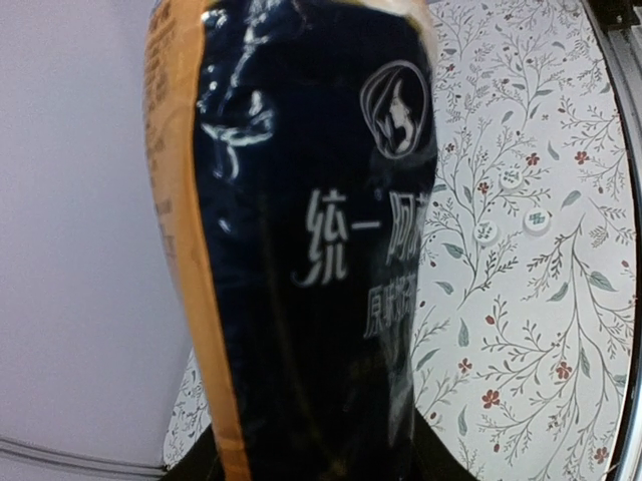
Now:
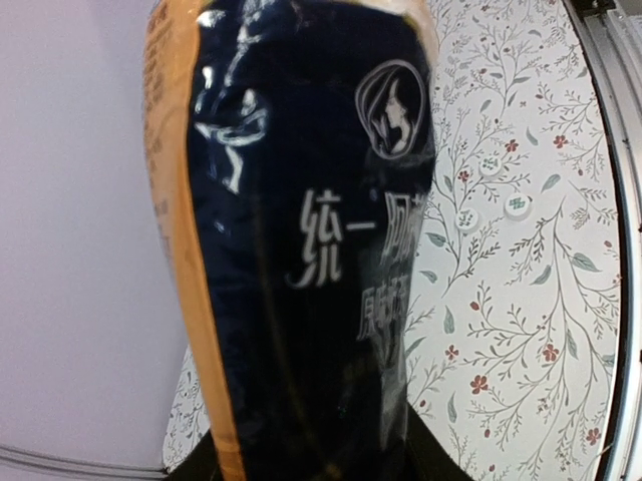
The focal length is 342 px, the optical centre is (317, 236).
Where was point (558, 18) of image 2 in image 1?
[581, 31]
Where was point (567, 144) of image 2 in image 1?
[588, 161]
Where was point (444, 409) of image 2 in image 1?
[455, 422]
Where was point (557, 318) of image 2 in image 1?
[571, 336]
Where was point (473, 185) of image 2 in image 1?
[493, 198]
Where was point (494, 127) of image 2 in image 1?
[515, 139]
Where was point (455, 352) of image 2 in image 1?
[469, 365]
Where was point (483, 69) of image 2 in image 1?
[505, 79]
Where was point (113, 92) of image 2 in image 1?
[128, 85]
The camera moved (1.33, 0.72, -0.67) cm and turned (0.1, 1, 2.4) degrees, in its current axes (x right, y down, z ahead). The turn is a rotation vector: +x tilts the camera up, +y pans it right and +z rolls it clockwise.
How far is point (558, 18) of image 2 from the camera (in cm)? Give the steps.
Match in image 1: (581, 31)
Lens distortion: too large to triangulate
Estimated depth ≈ 36.4 cm
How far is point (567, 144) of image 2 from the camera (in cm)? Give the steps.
Match in image 1: (588, 161)
Lens distortion: too large to triangulate
Estimated depth ≈ 31.3 cm
